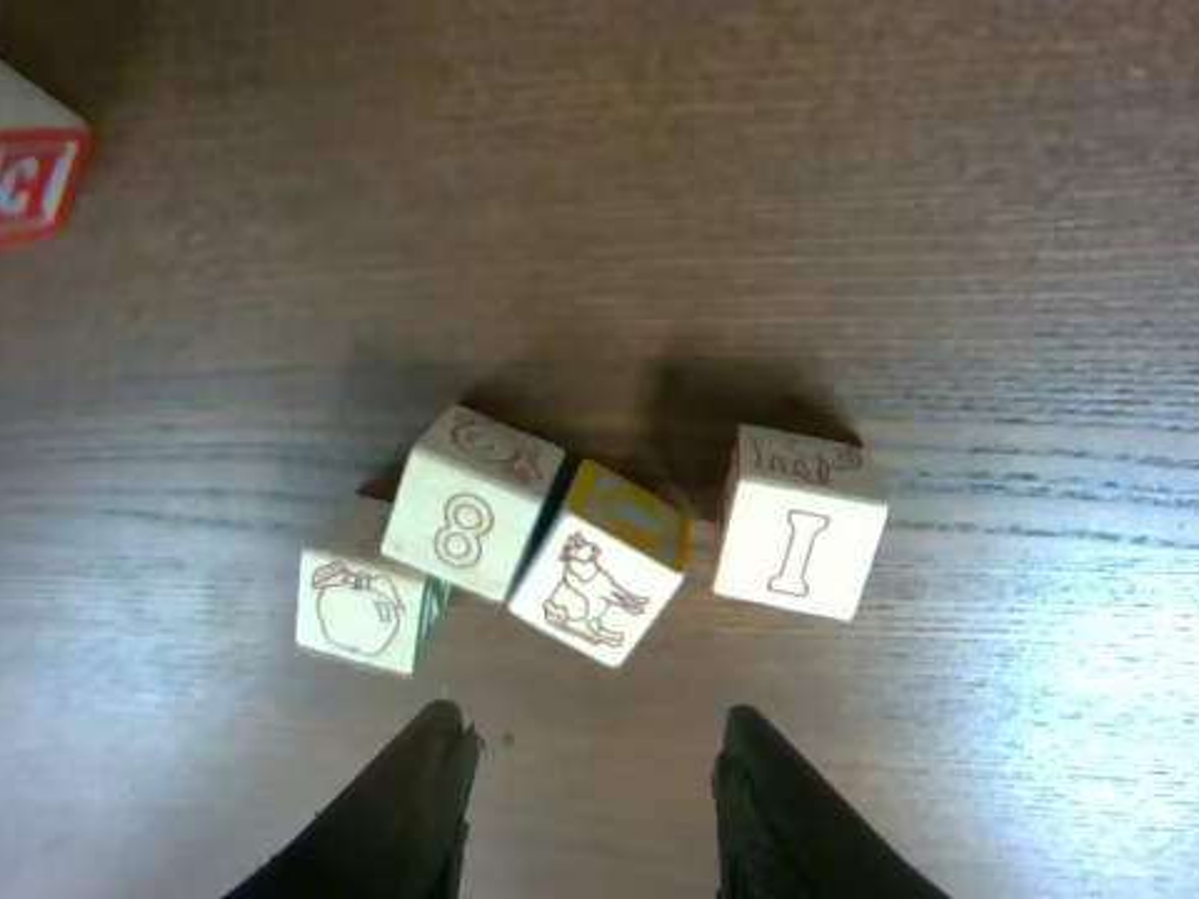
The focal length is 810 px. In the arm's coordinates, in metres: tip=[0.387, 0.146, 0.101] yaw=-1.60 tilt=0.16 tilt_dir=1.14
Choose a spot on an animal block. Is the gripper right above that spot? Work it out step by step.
Animal block: at (480, 465)
Spot straight below the gripper: (655, 429)
Offset right in the image ≈ -0.036 m
Offset up in the image ≈ 0.000 m
Image right, in the arm's axes = (cos(yaw), sin(yaw)) = (cos(-1.60), sin(-1.60)) = (-0.029, -1.000)
Image up, in the arm's axes = (-sin(yaw), cos(yaw)) = (1.000, -0.029)
Move = offset right × image right + offset up × image up = -0.036 × (-0.029, -1.000) + 0.000 × (1.000, -0.029) = (0.001, 0.036) m
Target = tip + move = (0.387, 0.146) + (0.001, 0.036) = (0.388, 0.182) m
Distance to move = √(0.001² + 0.036²) = 0.036 m
Lined up (within 0.02 m)? 0.036 ≥ 0.02, so no
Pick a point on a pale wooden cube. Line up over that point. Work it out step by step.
Pale wooden cube: at (603, 578)
Spot straight below the gripper: (655, 429)
Offset right in the image ≈ -0.008 m
Offset up in the image ≈ -0.024 m
Image right, in the arm's axes = (cos(yaw), sin(yaw)) = (cos(-1.60), sin(-1.60)) = (-0.029, -1.000)
Image up, in the arm's axes = (-sin(yaw), cos(yaw)) = (1.000, -0.029)
Move = offset right × image right + offset up × image up = -0.008 × (-0.029, -1.000) + (-0.024) × (1.000, -0.029) = (-0.024, 0.009) m
Target = tip + move = (0.387, 0.146) + (-0.024, 0.009) = (0.363, 0.155) m
Distance to move = √((-0.024)² + 0.009²) = 0.026 m
Lined up before moving (within 0.02 m)? 0.026 ≥ 0.02, so no
